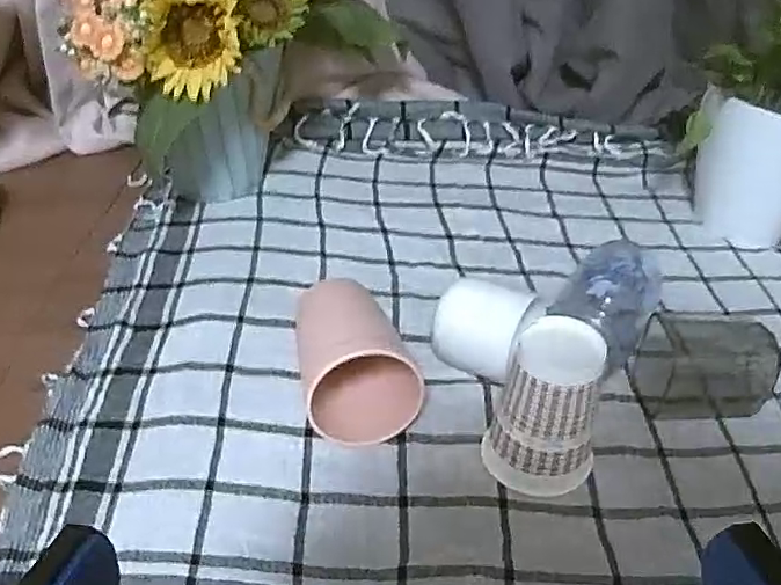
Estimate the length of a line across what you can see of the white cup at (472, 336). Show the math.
Real size ≈ 6.3 cm
Edge pixels: (460, 369), (493, 283)
Size in the image = sqrt((493 - 460)^2 + (369 - 283)^2) = 92 px
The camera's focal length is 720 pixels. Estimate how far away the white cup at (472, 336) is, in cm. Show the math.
Depth = focal length * real size / size in the image = 720 * 6.3 / 92 = 49.3 cm
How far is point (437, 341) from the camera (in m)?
0.494
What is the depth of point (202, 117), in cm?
61.4
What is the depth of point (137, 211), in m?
0.667
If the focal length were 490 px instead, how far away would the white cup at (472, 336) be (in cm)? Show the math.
Depth = focal length * real size / size in the image = 490 * 6.3 / 92 = 33.6 cm
